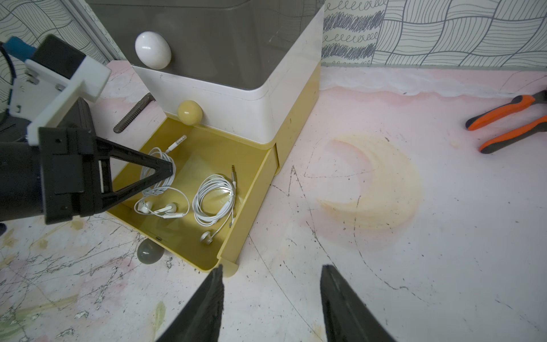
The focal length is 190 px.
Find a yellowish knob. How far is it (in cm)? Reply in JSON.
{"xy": [191, 112], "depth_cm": 22.7}
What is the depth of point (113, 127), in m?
0.425
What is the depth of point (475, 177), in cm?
25.3
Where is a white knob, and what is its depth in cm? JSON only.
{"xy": [152, 49], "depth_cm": 17.0}
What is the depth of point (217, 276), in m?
0.087
